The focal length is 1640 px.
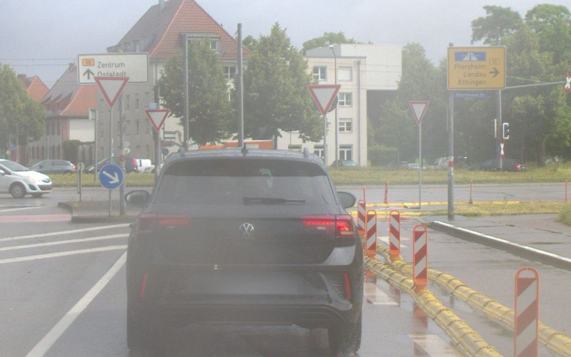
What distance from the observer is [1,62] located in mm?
41548

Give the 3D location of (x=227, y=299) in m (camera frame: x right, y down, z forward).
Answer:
(-0.41, 0.84, 11.52)

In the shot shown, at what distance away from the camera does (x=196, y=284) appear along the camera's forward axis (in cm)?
1124

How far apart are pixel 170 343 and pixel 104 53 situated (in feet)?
101

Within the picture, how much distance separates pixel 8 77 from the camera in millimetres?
41451

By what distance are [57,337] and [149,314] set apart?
2.16 metres

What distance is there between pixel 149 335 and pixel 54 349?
4.09 ft

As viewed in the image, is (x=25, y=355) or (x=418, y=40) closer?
(x=25, y=355)

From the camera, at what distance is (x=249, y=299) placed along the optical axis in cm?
1156

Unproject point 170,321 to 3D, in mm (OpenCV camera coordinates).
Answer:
(-809, 1001, 11546)

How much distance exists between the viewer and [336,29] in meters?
42.5

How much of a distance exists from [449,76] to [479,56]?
0.95m

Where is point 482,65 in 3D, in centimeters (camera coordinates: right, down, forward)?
(506, -287, 4226)

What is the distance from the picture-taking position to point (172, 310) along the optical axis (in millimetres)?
11553

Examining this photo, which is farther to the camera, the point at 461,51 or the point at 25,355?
the point at 461,51

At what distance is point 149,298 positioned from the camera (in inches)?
461

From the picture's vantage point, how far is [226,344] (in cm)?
1156

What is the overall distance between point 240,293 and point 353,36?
31178mm

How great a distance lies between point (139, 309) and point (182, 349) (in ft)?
1.36

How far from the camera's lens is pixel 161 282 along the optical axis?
460 inches
